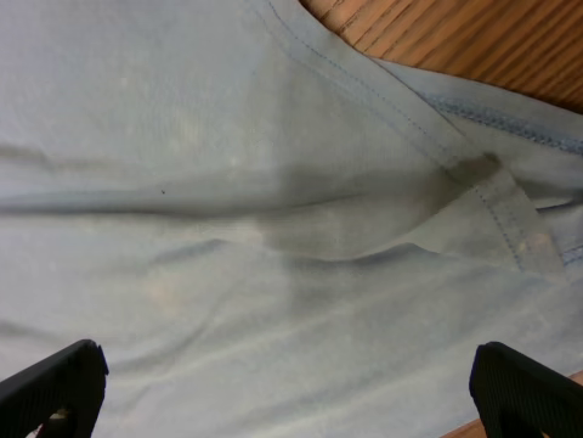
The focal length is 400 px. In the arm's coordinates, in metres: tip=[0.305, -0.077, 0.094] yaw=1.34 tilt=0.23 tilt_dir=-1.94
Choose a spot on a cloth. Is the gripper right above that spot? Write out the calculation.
Cloth: pixel (208, 183)
Where the gripper would land: (337, 212)
Offset right in the image ≈ -0.066 m
Offset up in the image ≈ 0.008 m
Image right, in the arm's axes = (cos(yaw), sin(yaw)) = (cos(1.34), sin(1.34)) = (0.229, 0.973)
Image up, in the arm's axes = (-sin(yaw), cos(yaw)) = (-0.973, 0.229)
Move = offset right × image right + offset up × image up = -0.066 × (0.229, 0.973) + 0.008 × (-0.973, 0.229) = (-0.023, -0.062) m
Goal = tip + move = (0.305, -0.077) + (-0.023, -0.062) = (0.282, -0.139) m
Distance to move = √((-0.023)² + (-0.062)²) = 0.066 m
Lined up (within 0.02 m)? 0.066 ≥ 0.02, so no
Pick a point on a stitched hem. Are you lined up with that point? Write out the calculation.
Stitched hem: pixel (535, 127)
Where the gripper would land: (337, 212)
Offset right in the image ≈ 0.075 m
Offset up in the image ≈ 0.042 m
Image right, in the arm's axes = (cos(yaw), sin(yaw)) = (cos(1.34), sin(1.34)) = (0.229, 0.973)
Image up, in the arm's axes = (-sin(yaw), cos(yaw)) = (-0.973, 0.229)
Move = offset right × image right + offset up × image up = 0.075 × (0.229, 0.973) + 0.042 × (-0.973, 0.229) = (-0.024, 0.083) m
Goal = tip + move = (0.305, -0.077) + (-0.024, 0.083) = (0.281, 0.006) m
Distance to move = √((-0.024)² + 0.083²) = 0.086 m
Lined up (within 0.02 m)? 0.086 ≥ 0.02, so no
